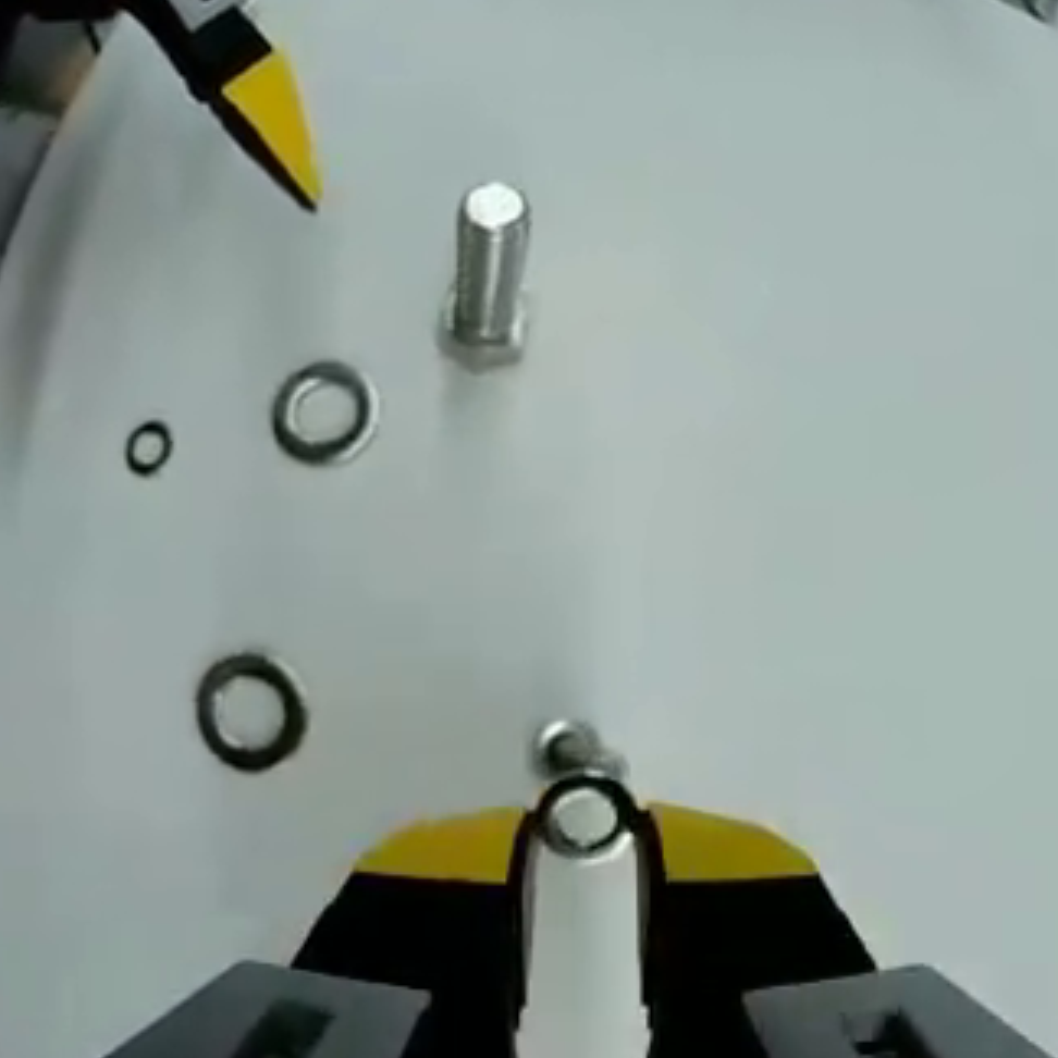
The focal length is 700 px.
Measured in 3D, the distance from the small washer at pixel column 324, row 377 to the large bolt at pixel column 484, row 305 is 6.0 cm.
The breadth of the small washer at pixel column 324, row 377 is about 3.5 cm.
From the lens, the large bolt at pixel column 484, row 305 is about 19.9 cm away.
